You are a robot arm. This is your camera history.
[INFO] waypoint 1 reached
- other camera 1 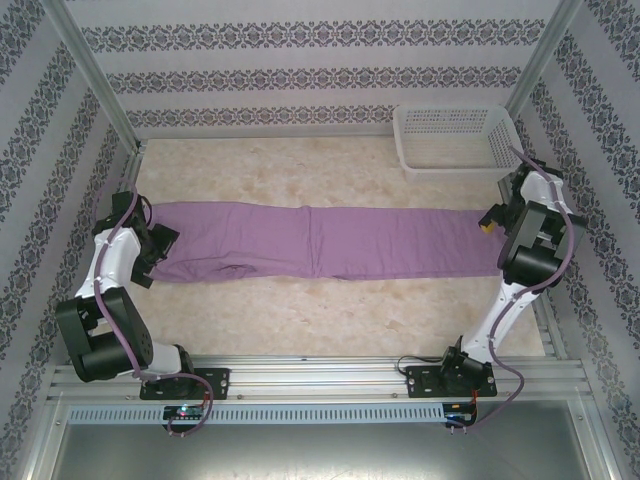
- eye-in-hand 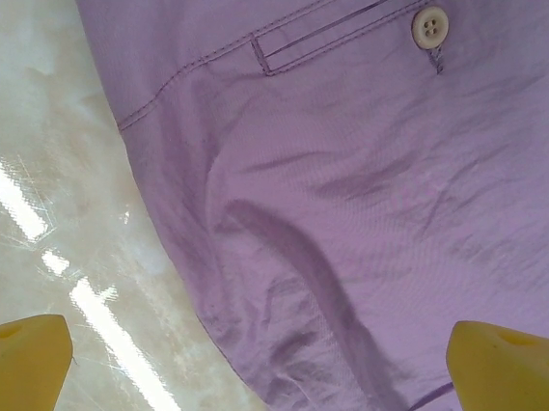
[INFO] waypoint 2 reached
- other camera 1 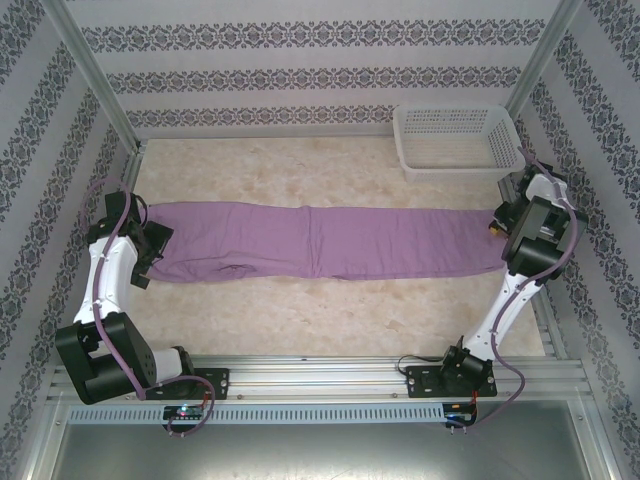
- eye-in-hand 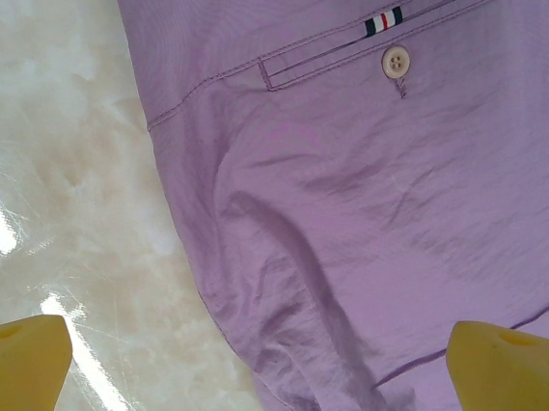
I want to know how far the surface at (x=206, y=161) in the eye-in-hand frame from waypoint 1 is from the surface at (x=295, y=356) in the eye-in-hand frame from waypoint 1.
0.089 metres
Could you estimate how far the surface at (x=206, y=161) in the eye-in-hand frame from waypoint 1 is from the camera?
0.148 metres
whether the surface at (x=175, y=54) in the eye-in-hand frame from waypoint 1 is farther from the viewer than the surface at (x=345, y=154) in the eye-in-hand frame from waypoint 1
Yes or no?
no
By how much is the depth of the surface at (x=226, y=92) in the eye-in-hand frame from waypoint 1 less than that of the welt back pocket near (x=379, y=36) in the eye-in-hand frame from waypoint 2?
0.043 metres
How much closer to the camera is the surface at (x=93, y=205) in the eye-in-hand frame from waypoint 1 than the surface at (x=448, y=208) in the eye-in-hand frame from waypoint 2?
0.069 metres
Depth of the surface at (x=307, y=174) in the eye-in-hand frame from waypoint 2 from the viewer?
0.189 metres
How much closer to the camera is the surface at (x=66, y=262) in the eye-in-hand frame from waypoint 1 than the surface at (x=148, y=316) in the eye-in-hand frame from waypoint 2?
0.043 metres
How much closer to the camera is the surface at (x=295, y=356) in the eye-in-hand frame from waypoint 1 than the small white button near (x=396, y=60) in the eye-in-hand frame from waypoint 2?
0.032 metres
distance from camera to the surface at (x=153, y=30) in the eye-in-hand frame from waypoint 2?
0.159 metres
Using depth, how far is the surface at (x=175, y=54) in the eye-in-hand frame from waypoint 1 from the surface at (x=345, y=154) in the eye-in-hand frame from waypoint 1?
0.079 metres
